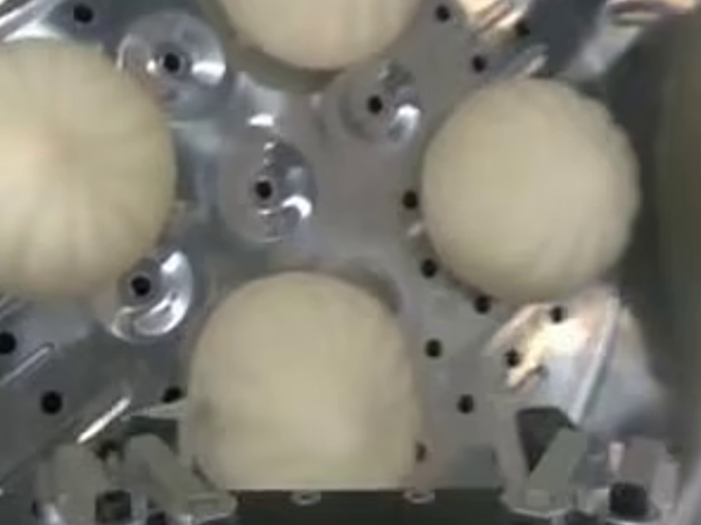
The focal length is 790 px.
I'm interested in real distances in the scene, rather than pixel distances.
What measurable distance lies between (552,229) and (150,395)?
130mm

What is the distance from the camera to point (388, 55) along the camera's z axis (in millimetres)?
266

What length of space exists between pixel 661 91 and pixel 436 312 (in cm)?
9.9

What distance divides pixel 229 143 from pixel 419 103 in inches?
2.62

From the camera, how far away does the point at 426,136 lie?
267 mm

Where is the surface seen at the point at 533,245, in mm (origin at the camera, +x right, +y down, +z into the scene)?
(53, -5, 231)

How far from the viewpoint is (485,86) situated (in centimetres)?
27.2

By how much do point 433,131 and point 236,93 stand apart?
0.222 ft

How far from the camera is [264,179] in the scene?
9.89 inches

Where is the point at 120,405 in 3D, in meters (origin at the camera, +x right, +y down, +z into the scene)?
(-0.070, 0.043, 0.238)

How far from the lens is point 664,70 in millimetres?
245

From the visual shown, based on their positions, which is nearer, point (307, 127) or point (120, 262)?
point (120, 262)

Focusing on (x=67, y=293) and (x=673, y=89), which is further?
(x=673, y=89)

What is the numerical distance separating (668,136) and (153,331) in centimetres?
17.0

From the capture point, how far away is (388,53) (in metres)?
0.266

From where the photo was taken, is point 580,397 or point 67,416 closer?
point 67,416

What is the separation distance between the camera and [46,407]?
232 millimetres

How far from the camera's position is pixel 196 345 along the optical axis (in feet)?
0.795

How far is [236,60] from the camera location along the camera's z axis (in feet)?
0.826

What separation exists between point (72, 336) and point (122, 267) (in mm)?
34

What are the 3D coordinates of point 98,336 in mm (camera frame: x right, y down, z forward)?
(-76, 22, 234)
